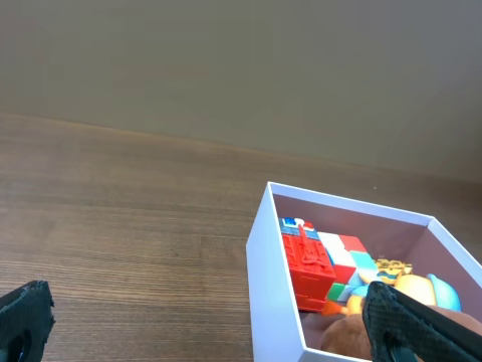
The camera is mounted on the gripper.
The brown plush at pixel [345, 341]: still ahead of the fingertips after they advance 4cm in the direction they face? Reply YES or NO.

YES

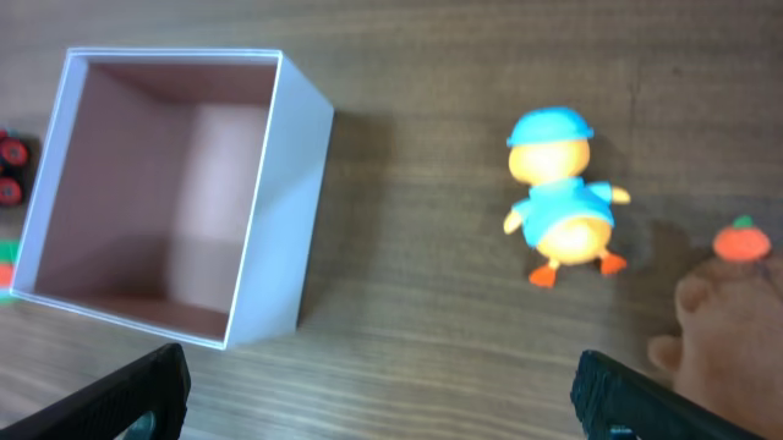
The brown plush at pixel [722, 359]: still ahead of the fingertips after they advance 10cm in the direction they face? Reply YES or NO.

NO

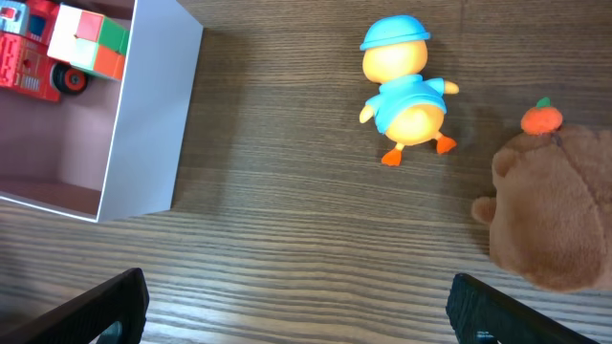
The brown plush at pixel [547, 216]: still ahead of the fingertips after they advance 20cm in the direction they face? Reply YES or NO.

NO

